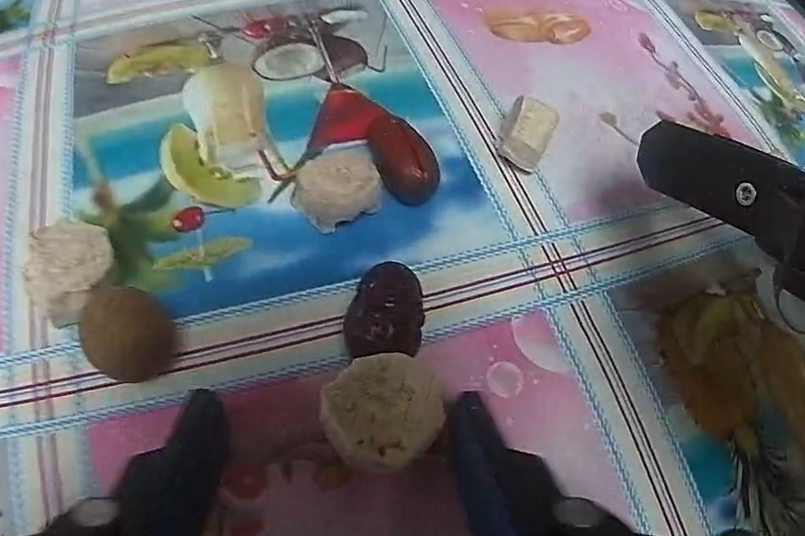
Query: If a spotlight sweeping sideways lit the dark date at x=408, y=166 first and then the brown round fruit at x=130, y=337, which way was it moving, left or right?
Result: left
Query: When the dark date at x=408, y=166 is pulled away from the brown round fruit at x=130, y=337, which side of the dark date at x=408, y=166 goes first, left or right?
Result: right
